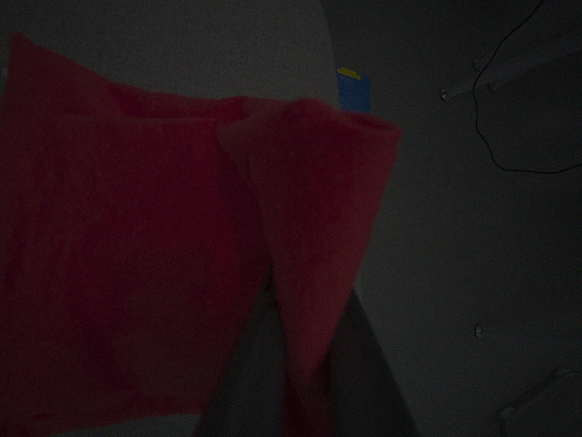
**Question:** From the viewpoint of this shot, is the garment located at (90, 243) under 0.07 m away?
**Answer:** nope

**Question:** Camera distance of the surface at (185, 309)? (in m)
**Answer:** Roughly 0.141 m.

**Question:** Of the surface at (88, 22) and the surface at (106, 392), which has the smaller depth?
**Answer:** the surface at (106, 392)

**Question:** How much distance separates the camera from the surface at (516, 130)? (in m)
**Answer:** The camera is 1.068 m from the surface at (516, 130).

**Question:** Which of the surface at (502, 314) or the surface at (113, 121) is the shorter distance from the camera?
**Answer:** Pretty sure it's the surface at (113, 121).

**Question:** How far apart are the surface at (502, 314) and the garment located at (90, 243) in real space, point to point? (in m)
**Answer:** It comes to 1.207 m.

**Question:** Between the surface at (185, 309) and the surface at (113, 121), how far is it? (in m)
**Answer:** approx 0.096 m

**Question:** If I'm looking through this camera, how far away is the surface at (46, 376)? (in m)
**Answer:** Maybe 0.134 m.

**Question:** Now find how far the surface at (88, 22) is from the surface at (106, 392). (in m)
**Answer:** 0.207 m

